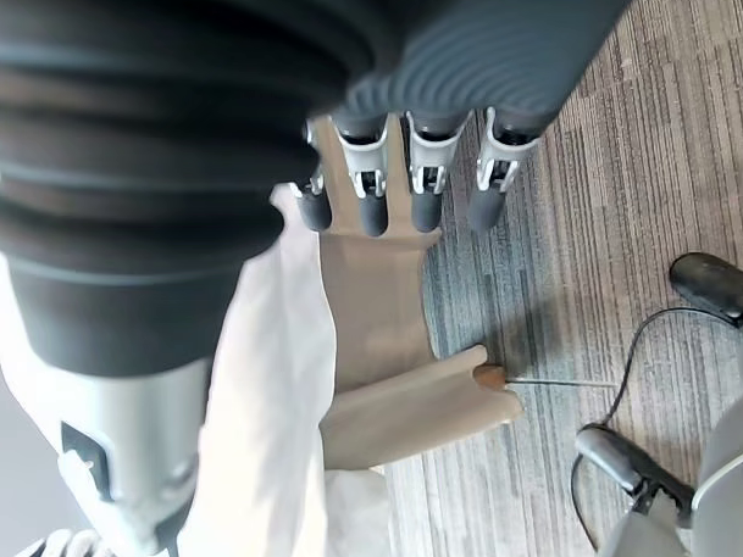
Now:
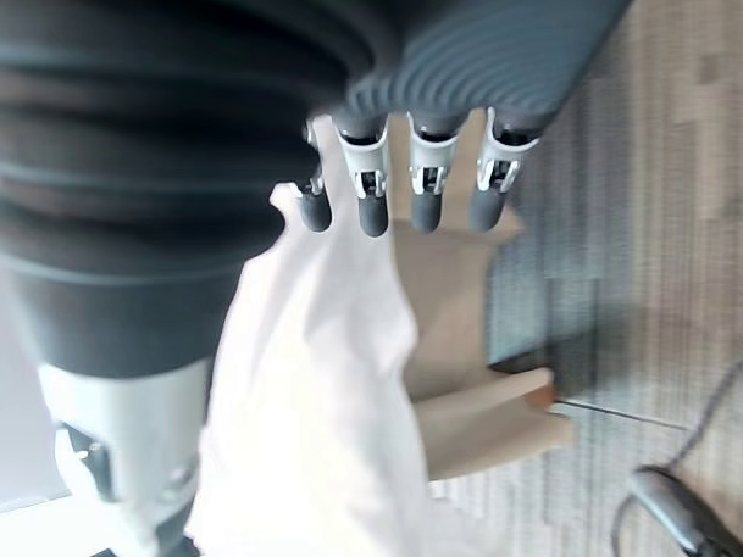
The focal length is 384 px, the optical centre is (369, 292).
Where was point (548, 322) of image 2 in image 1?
[491, 312]
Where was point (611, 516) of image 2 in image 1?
[568, 477]
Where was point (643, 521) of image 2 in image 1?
[594, 475]
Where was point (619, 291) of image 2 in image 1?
[542, 277]
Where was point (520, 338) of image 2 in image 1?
[470, 330]
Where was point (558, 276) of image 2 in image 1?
[493, 271]
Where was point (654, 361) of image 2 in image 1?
[578, 332]
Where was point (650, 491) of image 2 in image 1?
[593, 445]
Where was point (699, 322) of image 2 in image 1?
[608, 293]
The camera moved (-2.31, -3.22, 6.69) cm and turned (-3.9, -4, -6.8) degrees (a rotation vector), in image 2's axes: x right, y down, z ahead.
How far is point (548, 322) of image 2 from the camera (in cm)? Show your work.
Same point in image 1: (491, 312)
Lens distortion: small
With the camera's turn undone = (491, 312) rotated by (3.9, 4, 6.8) degrees = (519, 302)
Parallax in x = 519 - 548 = -29 px
Pixels from centre = 519 - 369 = 150 px
Depth = (focal length * move right - pixels from centre * move ahead) / parallax = (384 * (-2.31) - 150 * 6.69) / (-29) = (-887.04 - 1003.5) / (-29) = -1890.54 / (-29) = 65.2 cm
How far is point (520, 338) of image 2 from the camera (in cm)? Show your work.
Same point in image 1: (470, 330)
Lens distortion: small
With the camera's turn undone = (470, 330) rotated by (3.9, 4, 6.8) degrees = (495, 318)
Parallax in x = 495 - 520 = -25 px
Pixels from centre = 495 - 369 = 126 px
Depth = (focal length * move right - pixels from centre * move ahead) / parallax = (384 * (-2.31) - 126 * 6.69) / (-25) = (-887.04 - 842.94) / (-25) = -1729.98 / (-25) = 69.2 cm
